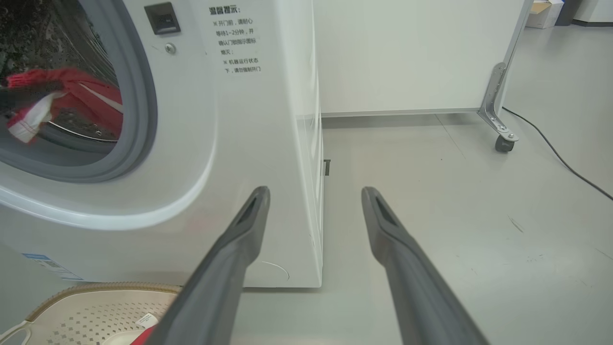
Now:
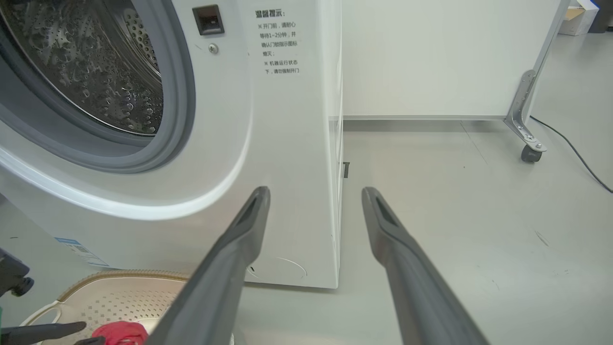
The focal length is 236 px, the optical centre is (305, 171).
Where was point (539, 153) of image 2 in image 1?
[512, 143]
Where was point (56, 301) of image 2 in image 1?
[25, 321]
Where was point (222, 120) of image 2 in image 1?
[187, 122]
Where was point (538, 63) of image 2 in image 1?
[508, 56]
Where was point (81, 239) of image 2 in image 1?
[51, 253]
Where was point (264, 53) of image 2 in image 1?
[222, 52]
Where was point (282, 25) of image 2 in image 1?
[239, 21]
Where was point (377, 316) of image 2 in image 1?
[361, 312]
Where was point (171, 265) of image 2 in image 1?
[149, 275]
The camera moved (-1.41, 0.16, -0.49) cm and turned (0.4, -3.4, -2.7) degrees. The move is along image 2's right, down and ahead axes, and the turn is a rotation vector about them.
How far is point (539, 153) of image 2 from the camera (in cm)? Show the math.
In image 1: (512, 143)
Lens distortion: too large to triangulate
Depth by eye ≈ 64.0 cm
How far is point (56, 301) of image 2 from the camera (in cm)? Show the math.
In image 1: (25, 321)
Lens distortion: too large to triangulate
Depth by eye ≈ 32.4 cm
